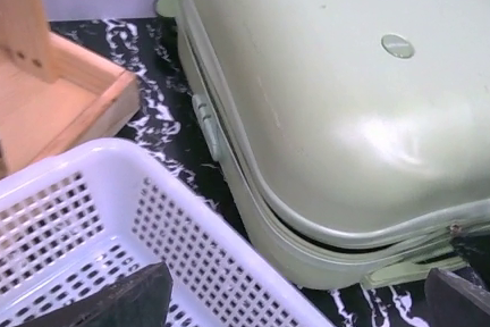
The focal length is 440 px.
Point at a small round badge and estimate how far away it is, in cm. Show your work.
Pixel: (397, 45)
Edge pixels: (381, 38), (413, 54)
Span in the image = √((413 - 381)² + (54 - 38)²) = 36 px
Actual span ≈ 3.0 cm
Distance = focal length × actual span / span in the image = 440 × 3.0 / 36 = 36.7 cm
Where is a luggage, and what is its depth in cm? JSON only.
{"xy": [420, 159], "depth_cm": 32.1}
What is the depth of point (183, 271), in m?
0.41
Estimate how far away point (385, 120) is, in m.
0.33
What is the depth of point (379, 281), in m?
0.47
